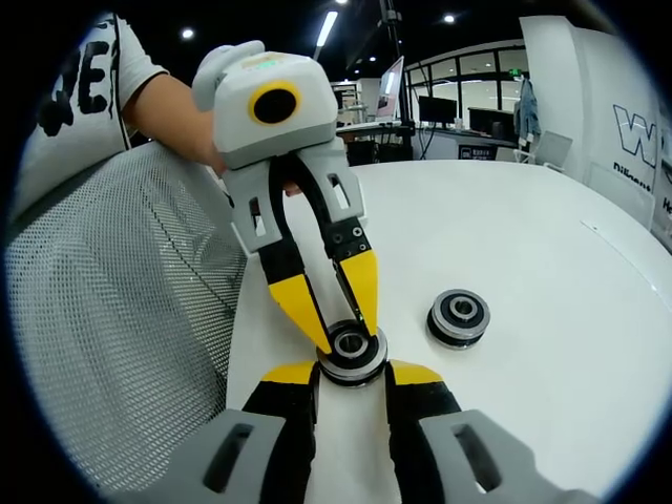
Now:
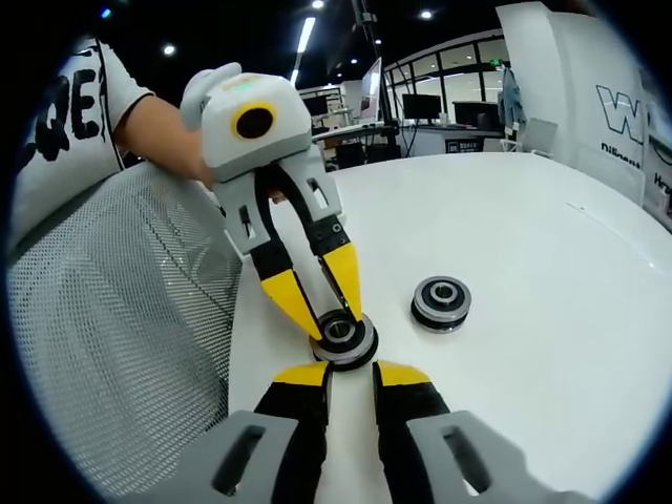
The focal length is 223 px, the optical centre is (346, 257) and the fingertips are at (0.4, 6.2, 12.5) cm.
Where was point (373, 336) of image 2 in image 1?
[386, 351]
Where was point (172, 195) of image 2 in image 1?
[179, 180]
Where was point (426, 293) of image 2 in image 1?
[445, 307]
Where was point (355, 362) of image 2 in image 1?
[366, 378]
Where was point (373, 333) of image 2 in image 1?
[386, 348]
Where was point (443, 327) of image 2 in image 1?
[459, 343]
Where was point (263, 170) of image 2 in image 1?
[279, 160]
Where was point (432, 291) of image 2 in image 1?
[451, 305]
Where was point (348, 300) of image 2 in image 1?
[363, 313]
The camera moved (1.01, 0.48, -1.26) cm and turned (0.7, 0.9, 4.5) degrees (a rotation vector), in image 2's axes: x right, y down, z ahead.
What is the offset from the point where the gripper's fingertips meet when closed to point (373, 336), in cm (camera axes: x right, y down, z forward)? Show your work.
In image 1: (386, 351)
Lens distortion: too large to triangulate
Depth by eye ≈ 13.3 cm
Right of the camera ≈ 1.7 cm
Down from the camera ≈ 4.9 cm
From the fingertips = (right, down, depth) − fingertips = (1.7, 4.9, 13.3) − (0.4, 6.2, 12.5) = (1.3, -1.3, 0.8) cm
Between the fingers? maybe
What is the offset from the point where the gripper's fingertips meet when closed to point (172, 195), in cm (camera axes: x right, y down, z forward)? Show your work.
In image 1: (179, 180)
Lens distortion: too large to triangulate
Depth by eye ≈ 19.9 cm
Right of the camera ≈ -21.0 cm
Down from the camera ≈ -7.5 cm
From the fingertips = (right, down, depth) − fingertips = (-21.0, -7.5, 19.9) − (0.4, 6.2, 12.5) = (-21.4, -13.7, 7.4) cm
Between the fingers? no
